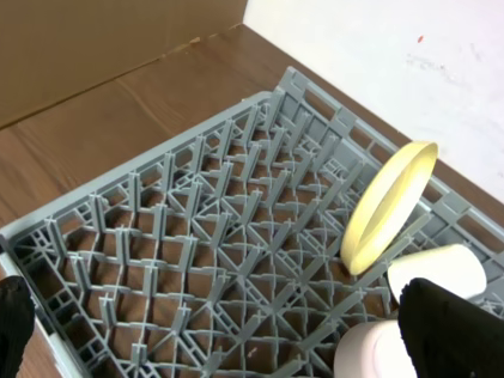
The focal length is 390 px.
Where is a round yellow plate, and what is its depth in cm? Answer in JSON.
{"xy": [372, 208], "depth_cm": 40.1}
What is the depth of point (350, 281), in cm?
51.0
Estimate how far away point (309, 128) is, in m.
0.660
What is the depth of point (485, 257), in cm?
51.2
